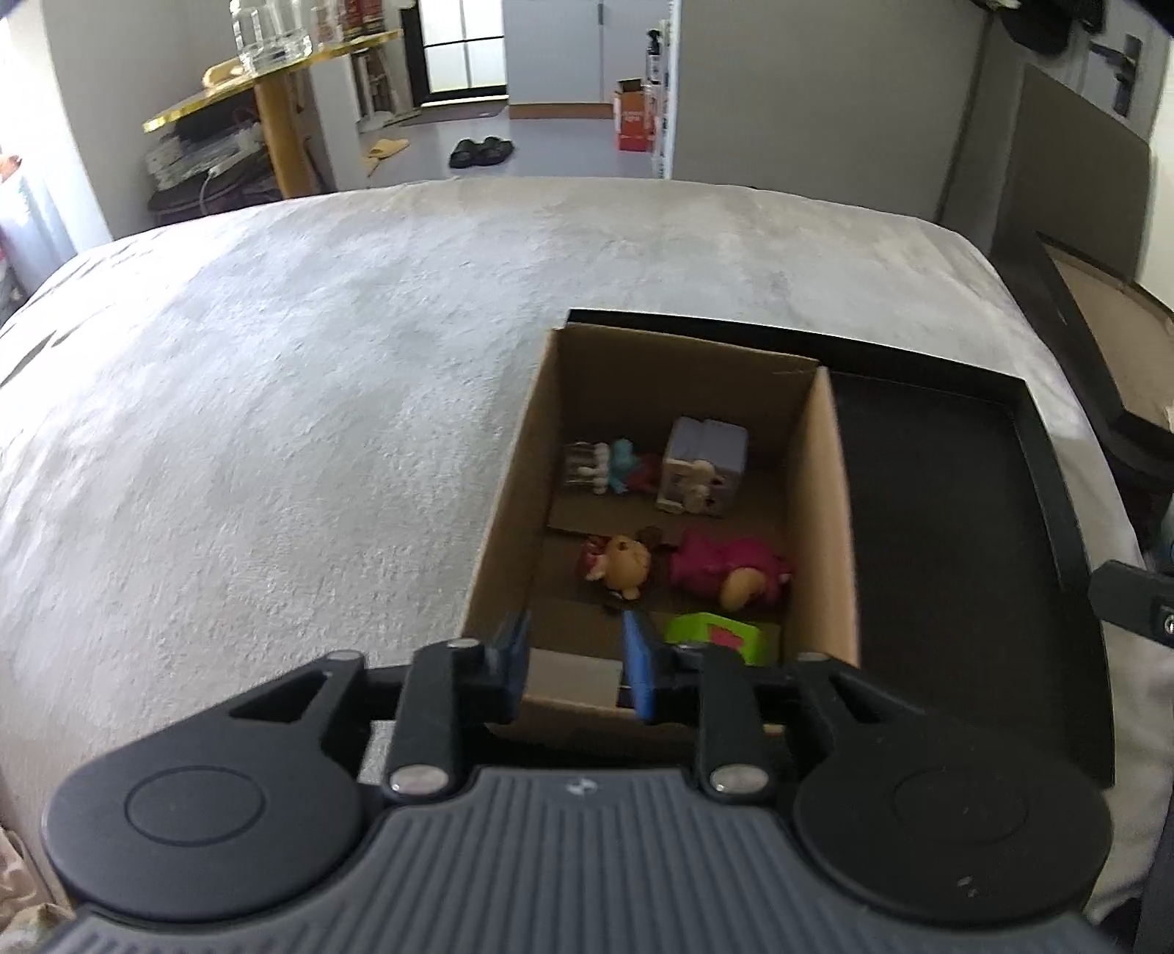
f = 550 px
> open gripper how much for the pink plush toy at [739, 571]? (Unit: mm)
35
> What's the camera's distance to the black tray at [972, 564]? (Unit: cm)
28.3
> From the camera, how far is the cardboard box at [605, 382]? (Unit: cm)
29.3
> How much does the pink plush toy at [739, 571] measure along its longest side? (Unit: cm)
5.7
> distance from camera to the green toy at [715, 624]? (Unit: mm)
219
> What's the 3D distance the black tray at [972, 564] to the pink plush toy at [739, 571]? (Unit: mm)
179
